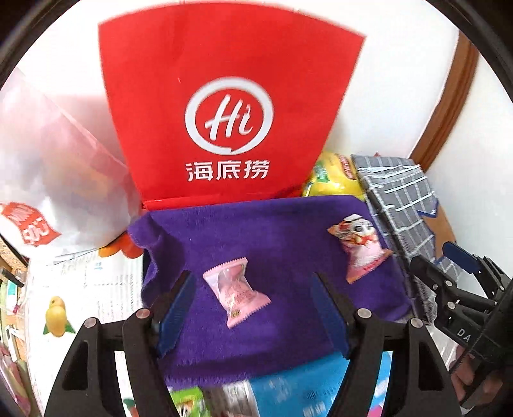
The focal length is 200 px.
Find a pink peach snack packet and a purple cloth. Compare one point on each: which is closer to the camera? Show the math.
Pink peach snack packet: pixel (227, 280), depth ≈ 20.6 cm
Purple cloth: pixel (284, 239), depth ≈ 27.4 cm
Compare the depths: 20.6 < 27.4
Closer to the camera: pink peach snack packet
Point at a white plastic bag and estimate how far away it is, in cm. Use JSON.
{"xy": [91, 209], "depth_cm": 17.4}
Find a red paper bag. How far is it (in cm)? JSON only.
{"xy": [225, 97], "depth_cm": 14.7}
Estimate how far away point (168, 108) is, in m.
0.141
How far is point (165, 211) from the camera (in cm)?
23.6
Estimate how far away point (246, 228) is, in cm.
27.4
